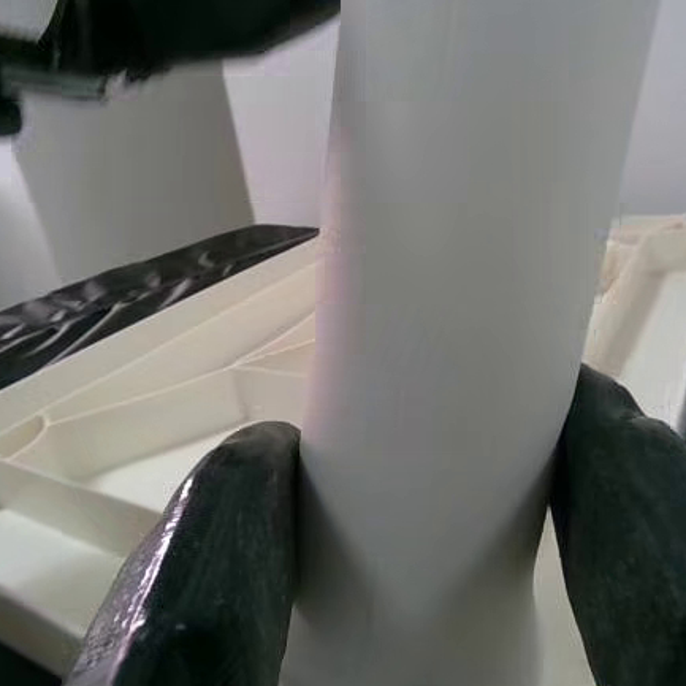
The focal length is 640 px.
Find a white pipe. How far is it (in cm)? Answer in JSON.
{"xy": [484, 111], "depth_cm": 6.7}
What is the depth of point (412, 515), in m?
0.08
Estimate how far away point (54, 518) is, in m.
0.27
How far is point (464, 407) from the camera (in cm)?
7.4
